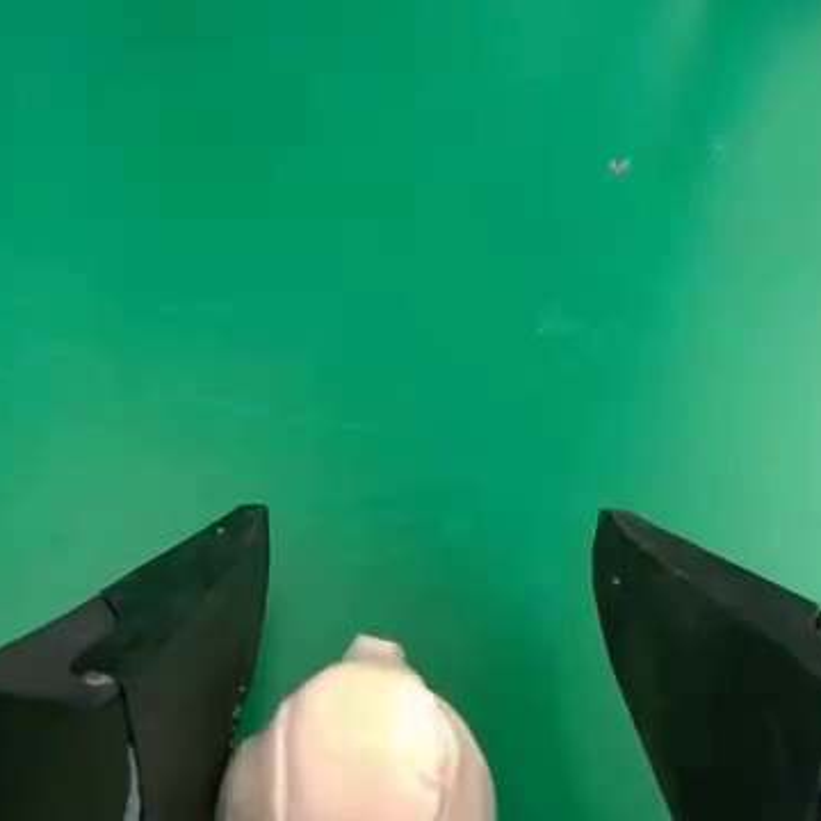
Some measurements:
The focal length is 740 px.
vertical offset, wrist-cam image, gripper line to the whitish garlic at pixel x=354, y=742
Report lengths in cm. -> down 1.2
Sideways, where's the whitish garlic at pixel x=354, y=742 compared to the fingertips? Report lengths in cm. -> left 0.9
